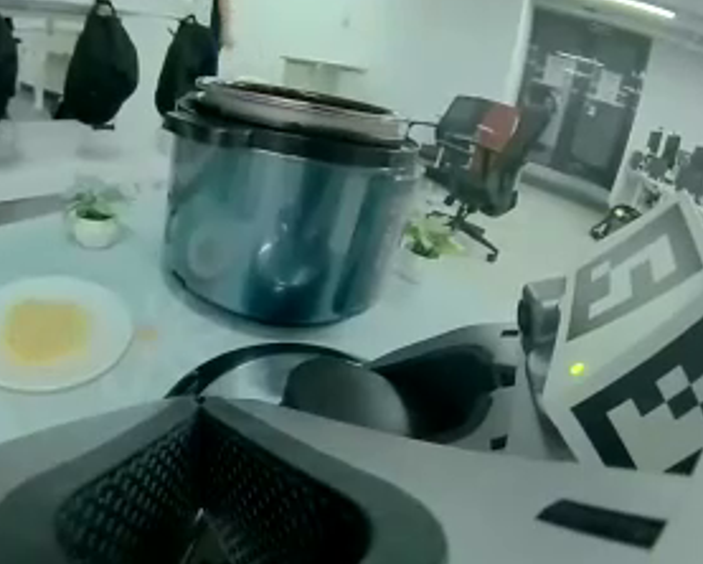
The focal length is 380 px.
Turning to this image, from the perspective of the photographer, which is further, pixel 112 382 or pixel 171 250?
pixel 171 250

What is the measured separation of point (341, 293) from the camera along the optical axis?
37.2cm

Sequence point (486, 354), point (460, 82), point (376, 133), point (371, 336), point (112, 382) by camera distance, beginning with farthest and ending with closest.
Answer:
point (460, 82), point (371, 336), point (376, 133), point (112, 382), point (486, 354)

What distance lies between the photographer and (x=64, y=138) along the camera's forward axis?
82.6cm

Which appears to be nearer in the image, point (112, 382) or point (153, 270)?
point (112, 382)

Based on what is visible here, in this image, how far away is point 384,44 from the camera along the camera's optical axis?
12.238 ft

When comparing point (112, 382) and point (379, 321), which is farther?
point (379, 321)

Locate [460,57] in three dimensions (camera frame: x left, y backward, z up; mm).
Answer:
(-1217, -3621, 2130)

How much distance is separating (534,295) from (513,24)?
4322mm

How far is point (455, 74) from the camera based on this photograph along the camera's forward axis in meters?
3.70

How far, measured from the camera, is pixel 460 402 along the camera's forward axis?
22.2 centimetres

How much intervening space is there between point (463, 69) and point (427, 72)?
1.155ft

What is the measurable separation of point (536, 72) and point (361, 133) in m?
5.25

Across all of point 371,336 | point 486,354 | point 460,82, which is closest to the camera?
point 486,354

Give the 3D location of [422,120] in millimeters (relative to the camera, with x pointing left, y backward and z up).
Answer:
(-802, -3938, 1609)

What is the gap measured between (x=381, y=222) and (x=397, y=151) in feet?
0.20

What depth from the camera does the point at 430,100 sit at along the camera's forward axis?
3.85m

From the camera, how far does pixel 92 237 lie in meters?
0.38

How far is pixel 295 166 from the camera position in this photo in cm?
28.5

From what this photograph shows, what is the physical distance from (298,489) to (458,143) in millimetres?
3549

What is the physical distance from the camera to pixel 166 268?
407 mm

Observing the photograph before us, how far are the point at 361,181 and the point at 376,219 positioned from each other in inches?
1.60

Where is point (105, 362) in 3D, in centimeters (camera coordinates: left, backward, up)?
(18.7, -26.4, -7.2)
